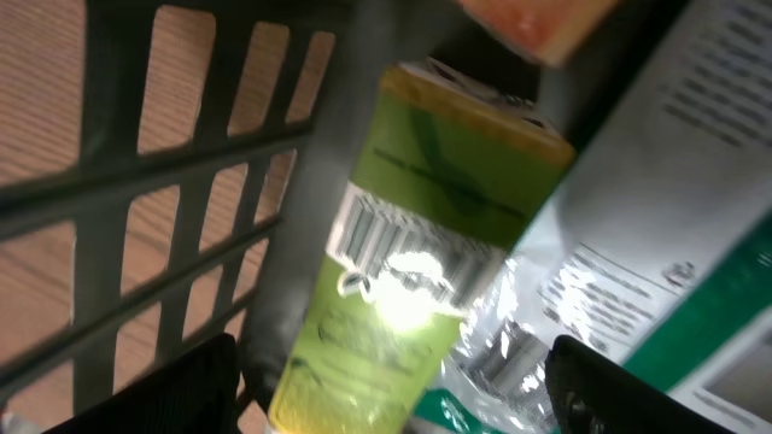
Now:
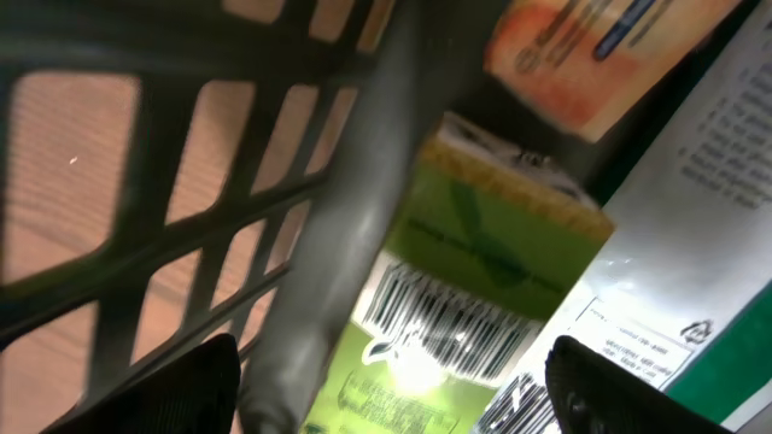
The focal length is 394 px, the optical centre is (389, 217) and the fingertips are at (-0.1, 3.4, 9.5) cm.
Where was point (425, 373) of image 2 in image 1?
[396, 303]
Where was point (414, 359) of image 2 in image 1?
[385, 290]
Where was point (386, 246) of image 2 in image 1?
[353, 177]
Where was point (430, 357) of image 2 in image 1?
[399, 287]
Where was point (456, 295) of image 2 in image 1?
[419, 224]
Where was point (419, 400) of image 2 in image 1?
[391, 330]
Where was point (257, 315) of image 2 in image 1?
[250, 268]
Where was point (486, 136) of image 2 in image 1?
[464, 79]
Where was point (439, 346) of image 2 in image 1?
[406, 276]
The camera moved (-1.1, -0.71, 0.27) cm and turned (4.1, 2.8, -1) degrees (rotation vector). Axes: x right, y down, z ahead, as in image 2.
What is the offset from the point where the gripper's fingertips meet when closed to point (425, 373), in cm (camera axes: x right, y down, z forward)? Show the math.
Same point in image 1: (396, 303)
Lens distortion: small
With the camera's turn undone = (396, 303) rotated by (-4.1, -2.8, 1) degrees = (375, 333)
Disparity in x = 375 - 425 = -50 px
Pixels from centre = 375 - 389 = -14 px
Depth = (focal length × move right - pixels from centre × move ahead) / disparity = (394 × (-1.1) - (-14) × 0.27) / (-50) = (-433.4 - (-3.78)) / (-50) = -429.62 / (-50) = 8.6 cm
Right of the camera = (x - centre x) × depth / focal length = (425 - 389) × 8.6 / 394 = 0.8 cm
Down from the camera = (y - centre y) × depth / focal length = (373 - 217) × 8.6 / 394 = 3.4 cm
From the fingertips = (right, down, depth) - fingertips = (0.8, 3.4, 8.6) - (-0.1, 3.4, 9.5) = (0.9, 0.0, -0.9) cm
Between the fingers? yes
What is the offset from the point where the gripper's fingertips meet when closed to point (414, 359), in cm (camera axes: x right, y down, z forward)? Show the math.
Same point in image 1: (385, 290)
Lens distortion: small
With the camera's turn undone = (385, 290) rotated by (-4.1, -2.8, 1) degrees = (364, 320)
Disparity in x = 364 - 414 = -50 px
Pixels from centre = 364 - 389 = -25 px
Depth = (focal length × move right - pixels from centre × move ahead) / disparity = (394 × (-1.1) - (-25) × 0.27) / (-50) = (-433.4 - (-6.75)) / (-50) = -426.65 / (-50) = 8.5 cm
Right of the camera = (x - centre x) × depth / focal length = (414 - 389) × 8.5 / 394 = 0.5 cm
Down from the camera = (y - centre y) × depth / focal length = (359 - 217) × 8.5 / 394 = 3.1 cm
From the fingertips = (right, down, depth) - fingertips = (0.5, 3.1, 8.5) - (-0.1, 3.4, 9.5) = (0.6, -0.3, -1.0) cm
Between the fingers? yes
